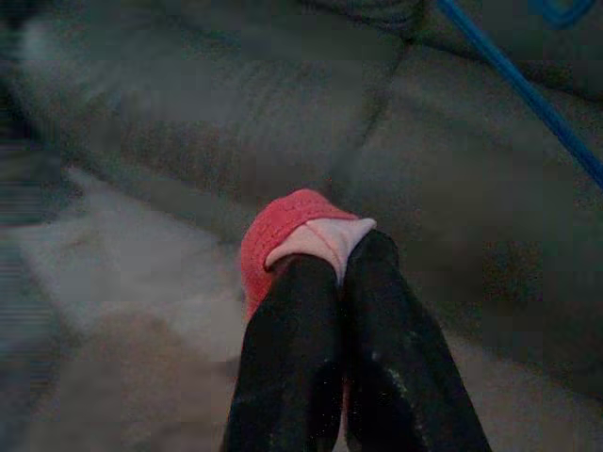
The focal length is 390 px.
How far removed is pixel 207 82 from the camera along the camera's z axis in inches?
20.50

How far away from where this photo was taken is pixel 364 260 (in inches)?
3.06

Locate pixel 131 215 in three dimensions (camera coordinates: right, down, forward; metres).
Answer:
(-0.387, -0.023, 0.852)

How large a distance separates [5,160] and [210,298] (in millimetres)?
542

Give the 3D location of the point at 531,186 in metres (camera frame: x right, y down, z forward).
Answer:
(0.287, -0.049, 0.484)

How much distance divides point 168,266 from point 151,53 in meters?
0.421

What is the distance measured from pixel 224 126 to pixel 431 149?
0.274 m

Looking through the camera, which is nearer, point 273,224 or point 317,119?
point 273,224

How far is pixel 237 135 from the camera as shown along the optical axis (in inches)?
19.51

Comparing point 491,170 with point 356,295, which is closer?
point 356,295

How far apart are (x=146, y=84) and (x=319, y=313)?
538 millimetres

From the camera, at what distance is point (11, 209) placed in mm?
834

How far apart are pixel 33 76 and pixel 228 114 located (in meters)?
0.283

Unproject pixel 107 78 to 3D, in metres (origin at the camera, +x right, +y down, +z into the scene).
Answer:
(-0.268, -0.199, 0.518)

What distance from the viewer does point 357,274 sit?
74mm

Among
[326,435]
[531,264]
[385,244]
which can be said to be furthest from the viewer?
[531,264]

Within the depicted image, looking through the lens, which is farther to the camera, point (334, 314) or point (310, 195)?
point (310, 195)

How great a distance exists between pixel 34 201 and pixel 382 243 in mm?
986

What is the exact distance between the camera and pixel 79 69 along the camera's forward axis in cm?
52.3

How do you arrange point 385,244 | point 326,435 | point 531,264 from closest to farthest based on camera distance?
point 326,435 → point 385,244 → point 531,264

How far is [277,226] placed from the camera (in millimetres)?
87

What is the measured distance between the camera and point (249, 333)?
6.7cm

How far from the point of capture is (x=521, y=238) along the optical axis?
472 mm
